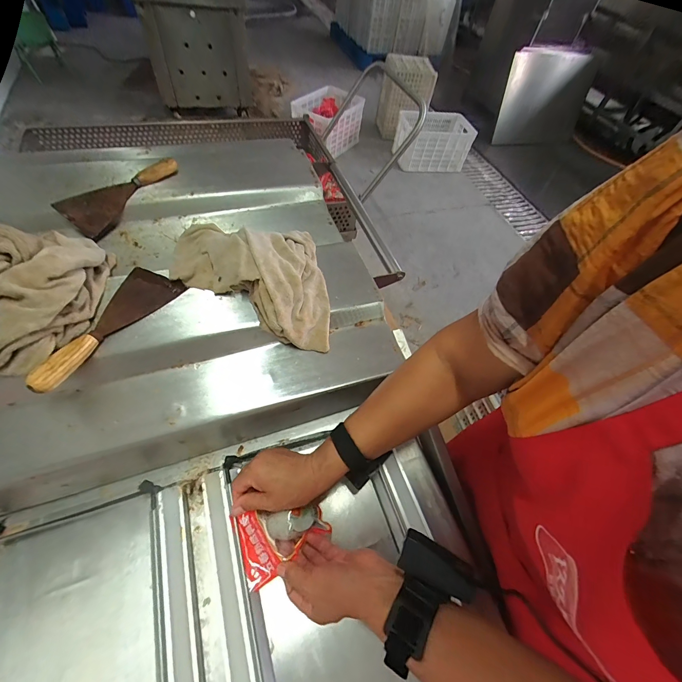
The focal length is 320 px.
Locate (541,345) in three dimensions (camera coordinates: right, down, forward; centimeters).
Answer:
(15.8, 0.4, 25.1)

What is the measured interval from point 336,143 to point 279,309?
8.022ft

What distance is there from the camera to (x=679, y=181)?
0.16m

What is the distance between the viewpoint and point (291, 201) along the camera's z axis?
0.66 meters

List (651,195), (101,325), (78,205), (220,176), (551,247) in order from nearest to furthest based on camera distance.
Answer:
(651,195) → (551,247) → (101,325) → (78,205) → (220,176)

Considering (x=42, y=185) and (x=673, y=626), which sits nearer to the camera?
(x=673, y=626)

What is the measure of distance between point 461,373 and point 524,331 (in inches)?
3.84

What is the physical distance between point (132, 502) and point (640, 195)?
58.6cm

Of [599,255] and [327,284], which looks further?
[327,284]

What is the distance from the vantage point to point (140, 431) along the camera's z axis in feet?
1.27

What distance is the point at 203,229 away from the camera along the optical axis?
559 mm

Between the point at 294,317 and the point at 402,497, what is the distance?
0.30 m

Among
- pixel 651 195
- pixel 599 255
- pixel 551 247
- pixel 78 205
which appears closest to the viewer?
pixel 651 195

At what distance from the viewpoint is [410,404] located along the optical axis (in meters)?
0.36

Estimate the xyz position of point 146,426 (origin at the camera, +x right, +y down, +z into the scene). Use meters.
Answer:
(-0.240, 0.105, 0.390)

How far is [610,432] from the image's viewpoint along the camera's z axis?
0.21 meters

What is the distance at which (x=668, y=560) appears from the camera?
18.4 cm

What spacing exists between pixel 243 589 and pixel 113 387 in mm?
297

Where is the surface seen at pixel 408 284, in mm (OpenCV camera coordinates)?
(375, -315, 1763)

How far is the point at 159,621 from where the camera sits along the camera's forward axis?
0.35 metres

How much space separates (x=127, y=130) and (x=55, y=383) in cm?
141.0

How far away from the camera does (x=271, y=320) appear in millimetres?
437

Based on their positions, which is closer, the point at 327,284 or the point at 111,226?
the point at 327,284
